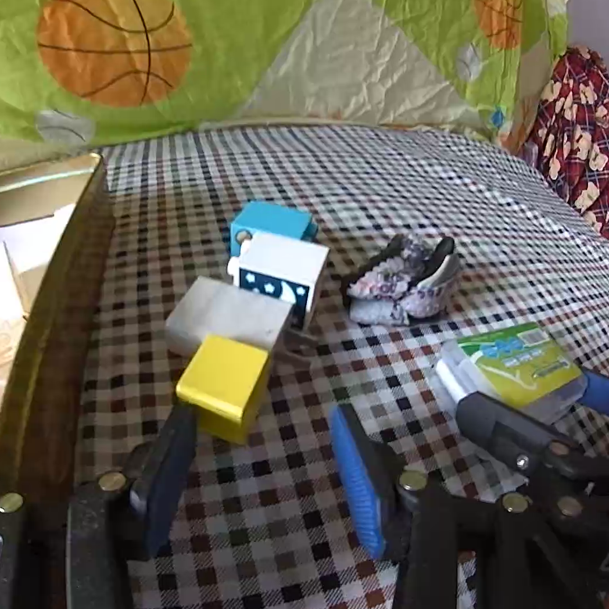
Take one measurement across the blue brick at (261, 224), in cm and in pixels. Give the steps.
Real size ≈ 4.5 cm
Endpoints: (229, 232), (310, 214)
Apparent size = √((310 − 229)² + (232 − 214)²) = 83 px
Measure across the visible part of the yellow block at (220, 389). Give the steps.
Real size ≈ 3.5 cm
Endpoints: (202, 431), (241, 342)
Apparent size = √((241 − 202)² + (431 − 342)²) = 97 px
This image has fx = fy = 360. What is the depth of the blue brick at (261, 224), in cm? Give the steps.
Distance from the camera = focal length × real size / apparent size = 360 × 4.5 / 83 = 19.5 cm
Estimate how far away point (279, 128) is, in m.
0.387
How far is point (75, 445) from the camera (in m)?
0.124
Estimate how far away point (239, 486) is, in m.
0.121
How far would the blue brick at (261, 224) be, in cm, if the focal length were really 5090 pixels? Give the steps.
Distance from the camera = focal length × real size / apparent size = 5090 × 4.5 / 83 = 276.0 cm
